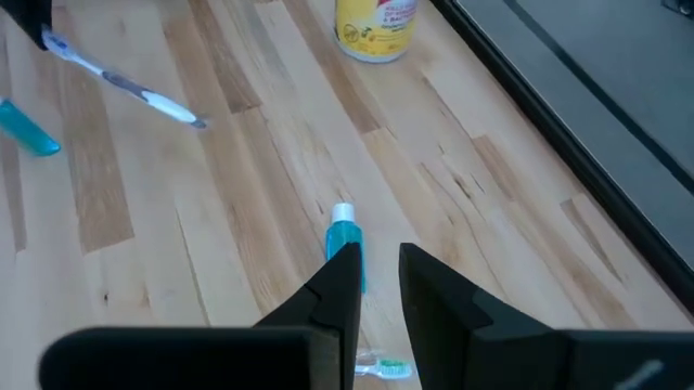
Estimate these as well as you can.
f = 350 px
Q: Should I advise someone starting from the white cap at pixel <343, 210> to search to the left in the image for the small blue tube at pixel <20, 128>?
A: Yes
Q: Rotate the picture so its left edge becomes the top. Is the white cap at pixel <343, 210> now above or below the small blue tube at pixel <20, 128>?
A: Below
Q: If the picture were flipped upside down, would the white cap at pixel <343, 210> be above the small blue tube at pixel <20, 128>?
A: Yes
